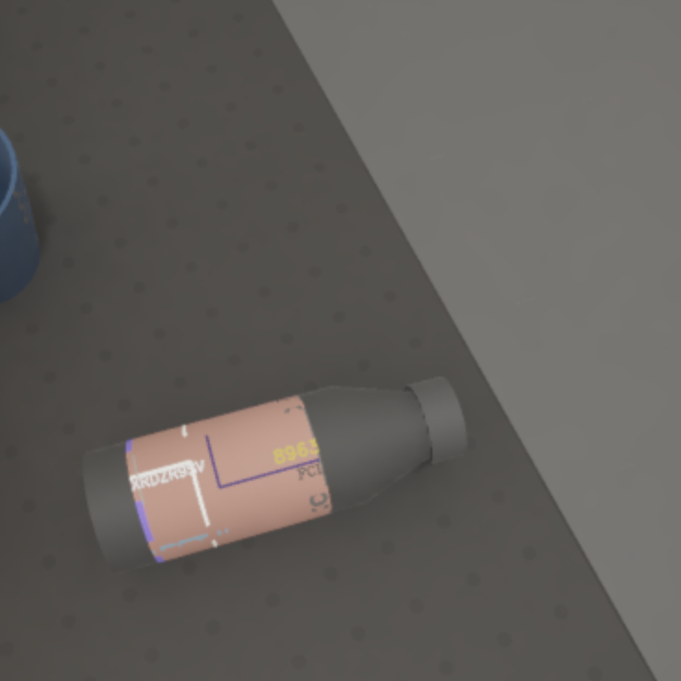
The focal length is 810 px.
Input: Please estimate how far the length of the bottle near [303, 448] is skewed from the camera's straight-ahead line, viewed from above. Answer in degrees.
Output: 69
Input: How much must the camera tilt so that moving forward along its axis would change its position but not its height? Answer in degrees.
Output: 65
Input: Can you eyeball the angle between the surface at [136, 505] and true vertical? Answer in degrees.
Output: 72
